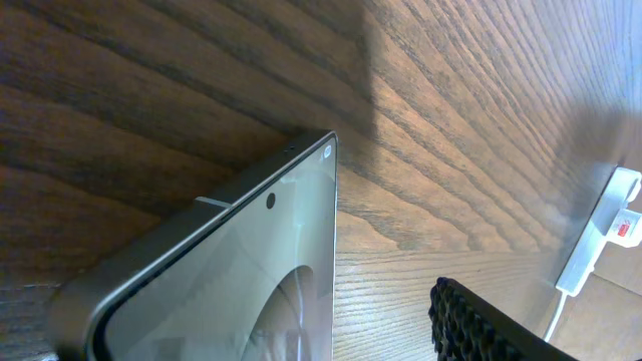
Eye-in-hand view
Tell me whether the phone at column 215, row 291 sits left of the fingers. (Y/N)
Y.

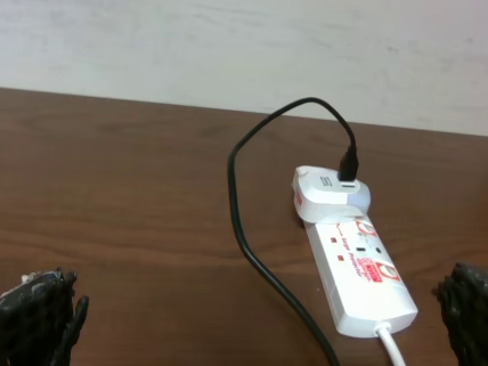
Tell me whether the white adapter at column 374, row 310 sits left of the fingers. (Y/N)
N.

